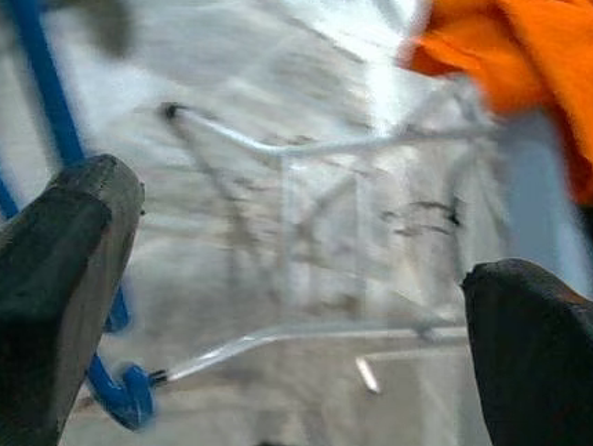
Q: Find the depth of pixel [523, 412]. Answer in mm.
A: 80 millimeters
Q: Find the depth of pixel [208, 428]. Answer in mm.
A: 902 millimeters
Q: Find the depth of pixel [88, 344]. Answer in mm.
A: 73 millimeters
